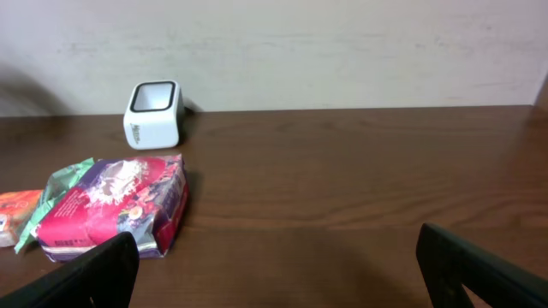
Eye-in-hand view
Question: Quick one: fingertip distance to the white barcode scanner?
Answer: 43.3 cm

